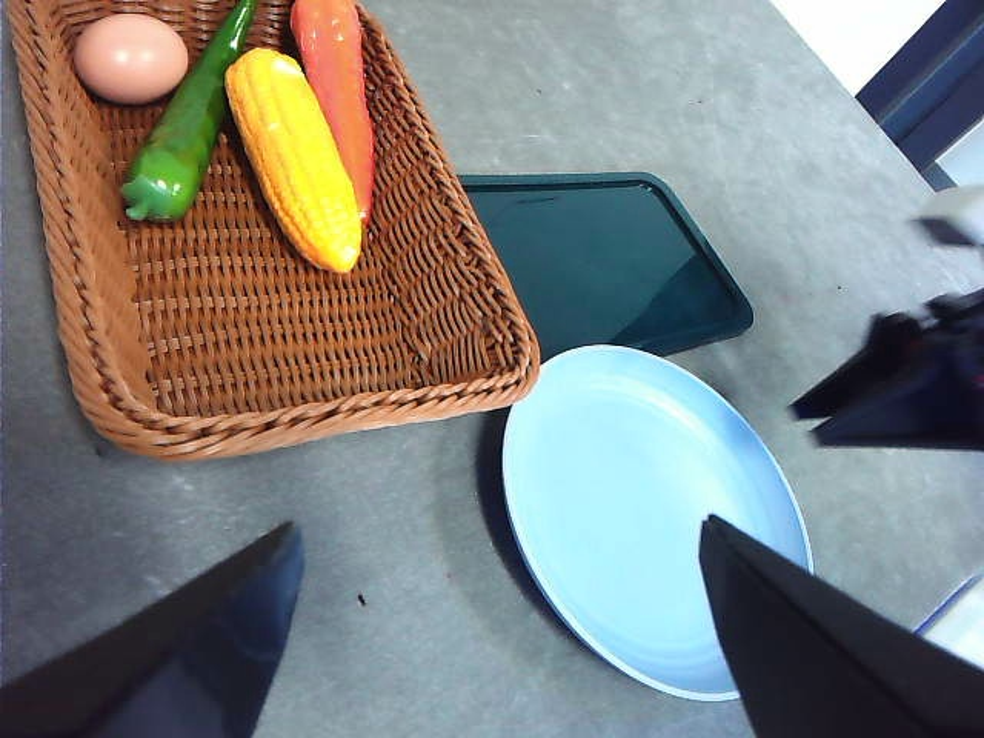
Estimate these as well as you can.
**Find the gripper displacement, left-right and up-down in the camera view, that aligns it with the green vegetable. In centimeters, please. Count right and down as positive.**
[-16, -4]

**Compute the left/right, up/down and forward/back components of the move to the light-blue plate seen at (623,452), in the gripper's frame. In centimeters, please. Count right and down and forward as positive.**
[7, 12, 27]

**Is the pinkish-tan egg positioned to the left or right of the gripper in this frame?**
left

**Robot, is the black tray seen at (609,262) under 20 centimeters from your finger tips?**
no

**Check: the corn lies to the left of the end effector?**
yes

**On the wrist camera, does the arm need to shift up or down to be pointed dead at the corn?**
up

